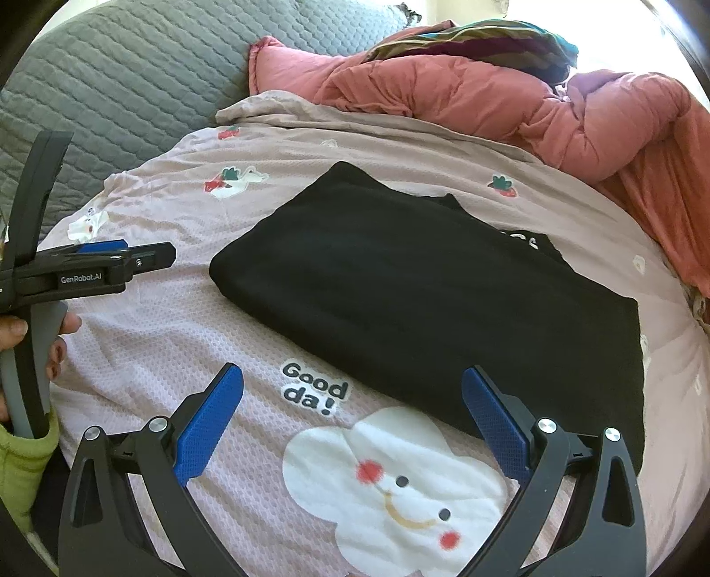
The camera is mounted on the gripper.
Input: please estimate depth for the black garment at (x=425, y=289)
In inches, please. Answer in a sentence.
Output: From where the picture was taken, the black garment at (x=425, y=289) is about 7.9 inches away.
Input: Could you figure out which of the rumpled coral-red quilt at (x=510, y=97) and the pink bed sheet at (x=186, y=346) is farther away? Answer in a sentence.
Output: Of the rumpled coral-red quilt at (x=510, y=97) and the pink bed sheet at (x=186, y=346), the one sitting further away is the rumpled coral-red quilt.
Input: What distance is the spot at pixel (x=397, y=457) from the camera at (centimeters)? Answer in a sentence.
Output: The camera is separated from the spot at pixel (x=397, y=457) by 13.6 centimeters.
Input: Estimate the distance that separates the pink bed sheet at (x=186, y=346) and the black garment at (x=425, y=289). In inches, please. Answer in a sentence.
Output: The direct distance between the pink bed sheet at (x=186, y=346) and the black garment at (x=425, y=289) works out to 7.4 inches.
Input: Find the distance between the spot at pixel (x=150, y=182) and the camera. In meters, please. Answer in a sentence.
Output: In this image, the depth of the spot at pixel (x=150, y=182) is roughly 0.386 meters.
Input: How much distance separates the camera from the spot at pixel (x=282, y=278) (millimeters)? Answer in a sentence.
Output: The spot at pixel (x=282, y=278) has a depth from the camera of 203 millimeters.
